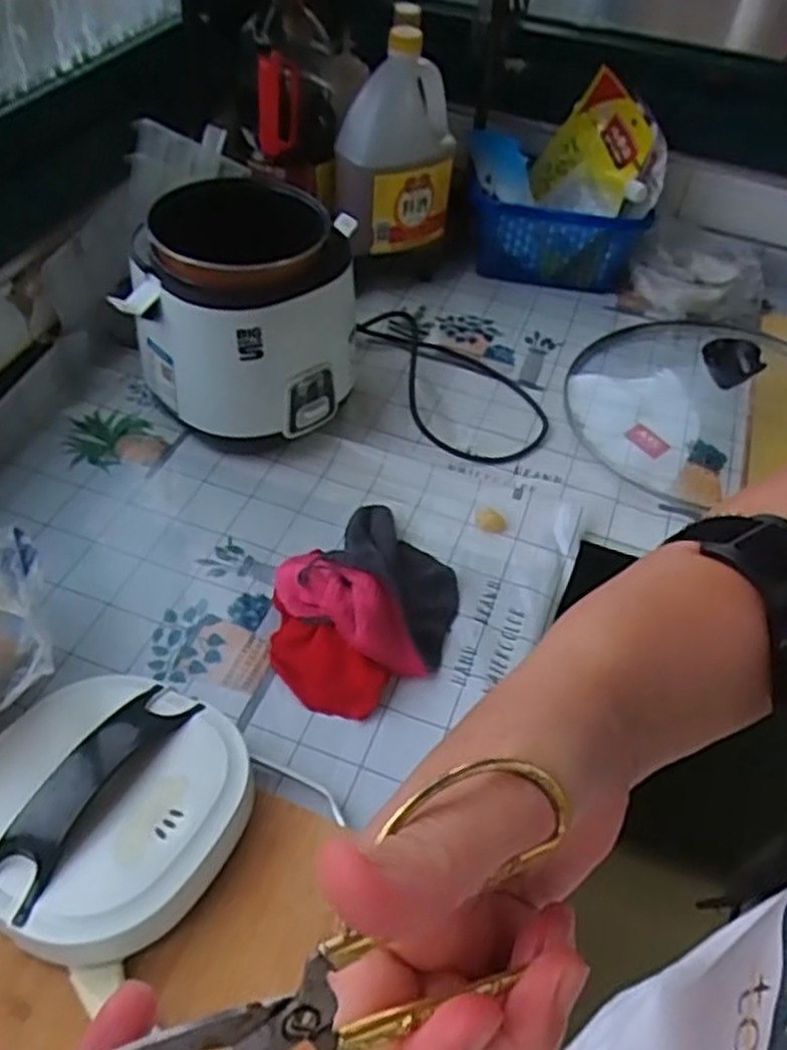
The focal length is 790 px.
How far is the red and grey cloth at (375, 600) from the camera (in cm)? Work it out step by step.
Edge pixels: (281, 680), (444, 563)
True span ~ 16.2 cm
Apparent span = sqrt((444 - 281)**2 + (680 - 563)**2) = 201 px
Distance = focal length * true span / apparent span = 790 * 16.2 / 201 = 63.7 cm
